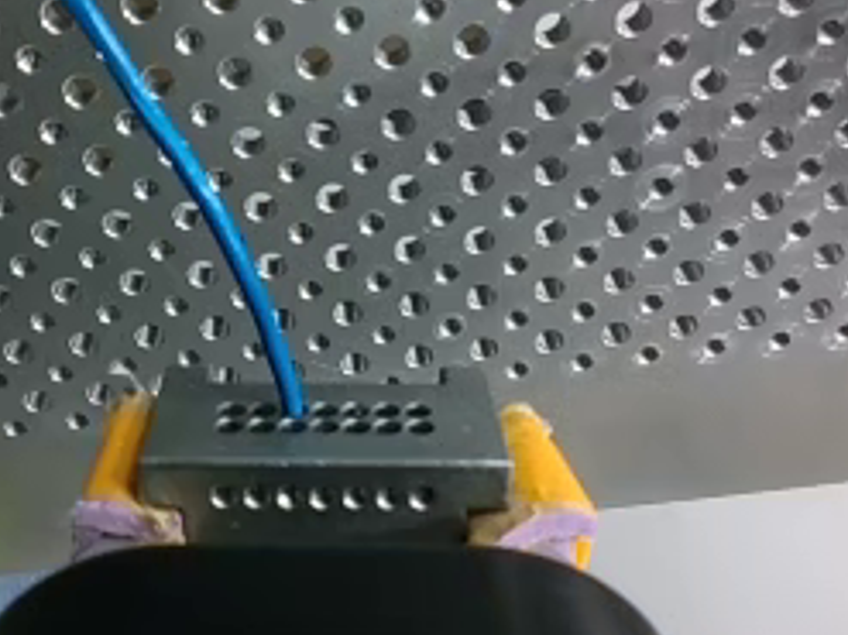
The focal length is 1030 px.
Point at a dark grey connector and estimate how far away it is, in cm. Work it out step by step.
Pixel: (321, 451)
Endpoints: (142, 456), (506, 456)
Size in the image = 506 − 142 = 364 px
Physical size ≈ 3.7 cm
Depth = focal length × physical size ÷ size in the image = 1030 × 3.7 ÷ 364 = 10.5 cm
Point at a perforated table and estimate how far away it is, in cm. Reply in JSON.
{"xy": [695, 187], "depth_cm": 28.7}
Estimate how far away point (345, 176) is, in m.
0.28
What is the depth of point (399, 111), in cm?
27.1
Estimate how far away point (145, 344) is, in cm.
31.1
